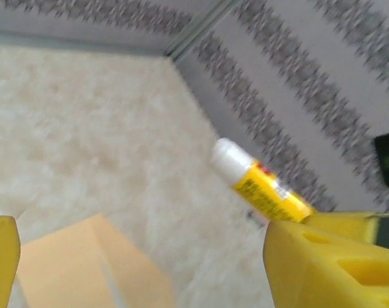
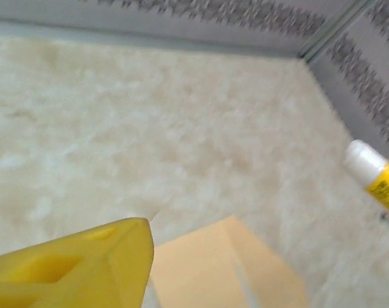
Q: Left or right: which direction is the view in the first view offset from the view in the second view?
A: right
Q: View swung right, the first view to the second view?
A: no
